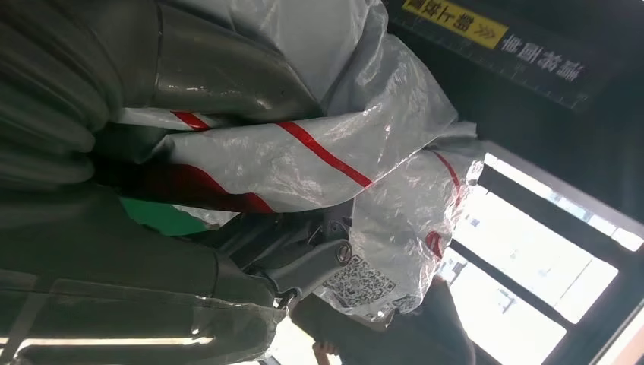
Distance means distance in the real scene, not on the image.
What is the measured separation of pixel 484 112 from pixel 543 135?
44mm

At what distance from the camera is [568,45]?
0.239 meters

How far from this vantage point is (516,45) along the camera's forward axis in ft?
0.824

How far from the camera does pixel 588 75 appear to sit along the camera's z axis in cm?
23.3

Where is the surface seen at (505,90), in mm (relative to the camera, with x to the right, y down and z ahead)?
(142, -74, 250)

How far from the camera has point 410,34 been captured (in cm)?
28.3

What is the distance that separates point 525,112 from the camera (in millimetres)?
244

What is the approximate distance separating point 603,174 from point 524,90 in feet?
0.261

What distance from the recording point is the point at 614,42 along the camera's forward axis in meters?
0.231

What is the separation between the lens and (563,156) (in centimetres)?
23.2

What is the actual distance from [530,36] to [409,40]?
91mm

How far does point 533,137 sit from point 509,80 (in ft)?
0.156

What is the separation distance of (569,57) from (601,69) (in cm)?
2.2

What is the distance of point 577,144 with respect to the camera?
0.753 feet

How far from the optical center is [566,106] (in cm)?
23.5

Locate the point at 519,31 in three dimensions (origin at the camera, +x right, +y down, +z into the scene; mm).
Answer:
(154, -121, 252)

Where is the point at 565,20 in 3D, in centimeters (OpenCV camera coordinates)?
(18.3, -12.5, 24.2)
